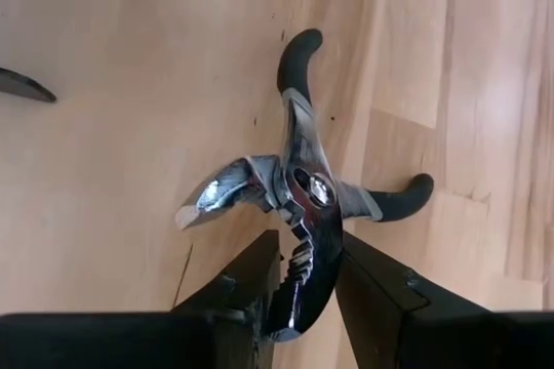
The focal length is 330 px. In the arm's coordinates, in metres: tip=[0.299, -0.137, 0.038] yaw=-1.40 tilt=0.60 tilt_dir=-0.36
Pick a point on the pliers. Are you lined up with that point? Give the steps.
Pliers: at (305, 269)
Going straight down, the gripper lands at: (267, 245)
Error right in the image ≈ -0.010 m, ignoring height (the point only appears right of the landing spot because of the viewpoint)
Error up in the image ≈ -0.005 m
Image right, in the arm's axes = (cos(yaw), sin(yaw)) = (cos(-1.40), sin(-1.40)) = (0.170, -0.985)
Image up, in the arm's axes = (-sin(yaw), cos(yaw)) = (0.985, 0.170)
Move = error right × image right + error up × image up = -0.010 × (0.170, -0.985) + (-0.005) × (0.985, 0.170) = (-0.007, 0.009) m
Goal = tip + move = (0.299, -0.137) + (-0.007, 0.009) = (0.292, -0.128) m
Length of the move = √((-0.007)² + 0.009²) = 0.011 m
Lined up (within 0.02 m)? 0.011 < 0.02, so yes
